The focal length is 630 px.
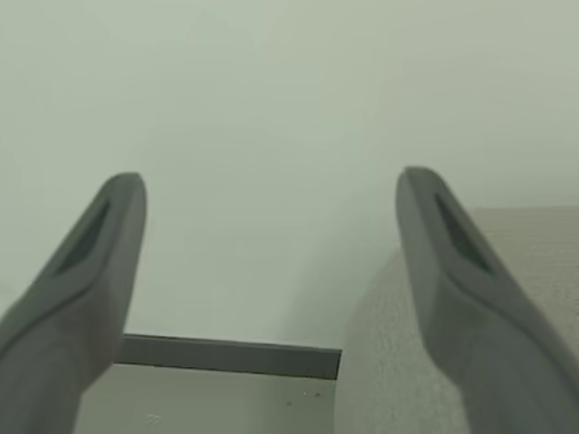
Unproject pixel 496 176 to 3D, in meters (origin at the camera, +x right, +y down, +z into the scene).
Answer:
(0.170, -0.034, 0.542)

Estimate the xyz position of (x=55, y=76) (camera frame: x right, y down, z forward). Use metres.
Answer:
(-0.194, -0.117, 0.507)

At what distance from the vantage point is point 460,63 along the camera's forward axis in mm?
483

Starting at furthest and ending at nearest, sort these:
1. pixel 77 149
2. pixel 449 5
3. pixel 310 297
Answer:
pixel 310 297 > pixel 77 149 > pixel 449 5

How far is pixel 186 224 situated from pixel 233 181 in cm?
6.8

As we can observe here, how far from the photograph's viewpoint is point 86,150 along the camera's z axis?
1.799 feet

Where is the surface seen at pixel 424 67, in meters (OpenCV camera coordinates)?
(0.102, -0.114, 0.487)

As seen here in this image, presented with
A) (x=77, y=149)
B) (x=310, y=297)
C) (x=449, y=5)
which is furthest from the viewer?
(x=310, y=297)

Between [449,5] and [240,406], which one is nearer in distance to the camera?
[449,5]

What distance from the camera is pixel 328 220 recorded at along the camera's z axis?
1.902ft

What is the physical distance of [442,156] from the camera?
53.2 cm

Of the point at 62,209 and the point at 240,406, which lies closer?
the point at 62,209

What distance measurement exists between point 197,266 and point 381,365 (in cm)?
29.0

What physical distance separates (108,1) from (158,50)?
0.053 meters

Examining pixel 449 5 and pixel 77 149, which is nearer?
pixel 449 5

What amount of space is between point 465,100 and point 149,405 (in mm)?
438

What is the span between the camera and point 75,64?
500 millimetres

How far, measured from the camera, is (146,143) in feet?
1.777

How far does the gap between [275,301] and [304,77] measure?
245 millimetres

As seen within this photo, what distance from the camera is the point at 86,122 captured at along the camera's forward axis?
53.2cm

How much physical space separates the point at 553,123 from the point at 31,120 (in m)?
0.431

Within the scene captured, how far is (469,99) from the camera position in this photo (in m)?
0.500

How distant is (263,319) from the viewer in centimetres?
66.2
